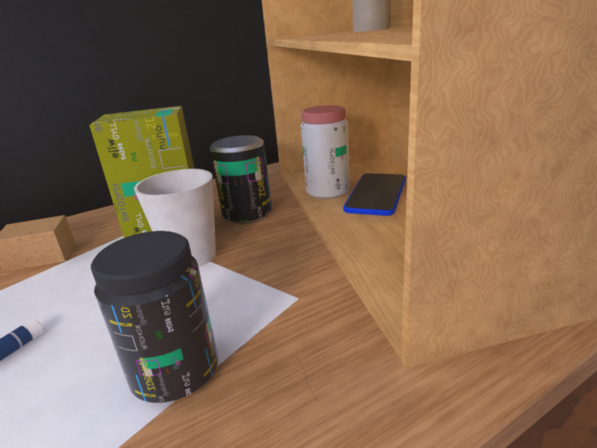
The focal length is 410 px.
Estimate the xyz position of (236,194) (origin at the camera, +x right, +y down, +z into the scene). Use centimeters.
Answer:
(-8.3, -4.0, 55.2)

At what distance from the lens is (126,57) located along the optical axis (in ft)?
2.211

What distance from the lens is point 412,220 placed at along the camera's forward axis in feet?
0.854

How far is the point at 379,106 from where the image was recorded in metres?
0.719

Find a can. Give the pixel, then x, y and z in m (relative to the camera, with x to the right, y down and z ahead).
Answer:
[242, 178], at (-0.075, -0.060, 0.543)

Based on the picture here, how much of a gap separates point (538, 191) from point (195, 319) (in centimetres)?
25.3

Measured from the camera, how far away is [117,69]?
673mm

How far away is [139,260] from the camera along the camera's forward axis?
271 mm

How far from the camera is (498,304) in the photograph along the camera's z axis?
0.311 m

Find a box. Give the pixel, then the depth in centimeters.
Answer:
(35, 243), 50.0 centimeters

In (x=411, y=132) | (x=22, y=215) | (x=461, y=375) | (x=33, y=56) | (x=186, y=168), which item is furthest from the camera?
(x=22, y=215)

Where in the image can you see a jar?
(325, 151)

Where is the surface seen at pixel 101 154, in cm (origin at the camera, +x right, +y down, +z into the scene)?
(-23.1, -8.1, 47.7)

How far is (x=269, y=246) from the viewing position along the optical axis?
1.673 feet

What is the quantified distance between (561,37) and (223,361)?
32.4cm

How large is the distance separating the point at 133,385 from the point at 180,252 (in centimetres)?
10.9

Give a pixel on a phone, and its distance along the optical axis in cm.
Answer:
(375,194), 59.0 cm

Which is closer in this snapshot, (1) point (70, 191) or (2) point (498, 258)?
(2) point (498, 258)

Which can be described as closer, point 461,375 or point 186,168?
point 461,375

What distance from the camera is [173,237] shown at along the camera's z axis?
299 millimetres

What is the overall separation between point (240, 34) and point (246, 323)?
587mm
